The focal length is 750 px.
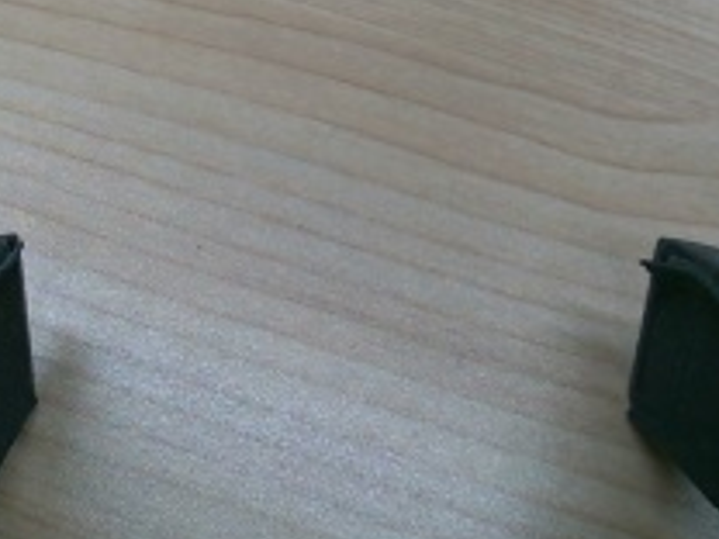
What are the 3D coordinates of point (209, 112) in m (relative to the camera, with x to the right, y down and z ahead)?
(-0.025, -0.026, 0.121)

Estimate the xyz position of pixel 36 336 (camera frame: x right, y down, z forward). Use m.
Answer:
(-0.046, 0.010, 0.103)

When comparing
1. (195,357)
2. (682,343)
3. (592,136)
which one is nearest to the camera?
(682,343)

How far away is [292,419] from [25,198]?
0.05 meters

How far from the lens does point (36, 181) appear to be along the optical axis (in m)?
0.11

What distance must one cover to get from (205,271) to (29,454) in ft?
0.11

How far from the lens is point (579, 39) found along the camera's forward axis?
0.442 feet

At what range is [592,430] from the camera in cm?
10.7

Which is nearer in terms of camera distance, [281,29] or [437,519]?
[437,519]

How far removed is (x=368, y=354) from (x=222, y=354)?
0.02 metres

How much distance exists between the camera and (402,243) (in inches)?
4.53

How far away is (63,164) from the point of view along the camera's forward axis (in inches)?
4.49

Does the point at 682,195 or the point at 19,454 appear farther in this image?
the point at 682,195

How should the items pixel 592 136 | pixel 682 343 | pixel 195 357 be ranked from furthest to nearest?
1. pixel 592 136
2. pixel 195 357
3. pixel 682 343

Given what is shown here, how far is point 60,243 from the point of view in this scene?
109mm

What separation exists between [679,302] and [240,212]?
0.06 m

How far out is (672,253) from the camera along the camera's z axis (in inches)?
3.40

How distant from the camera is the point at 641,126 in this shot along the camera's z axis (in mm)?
128

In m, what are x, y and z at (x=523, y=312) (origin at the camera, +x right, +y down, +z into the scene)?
(0.023, 0.006, 0.113)

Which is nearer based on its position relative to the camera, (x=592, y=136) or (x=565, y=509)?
(x=565, y=509)

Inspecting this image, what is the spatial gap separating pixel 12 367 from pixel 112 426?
0.95 inches

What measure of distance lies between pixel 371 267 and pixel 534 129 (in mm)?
37

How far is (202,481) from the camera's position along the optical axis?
0.321ft
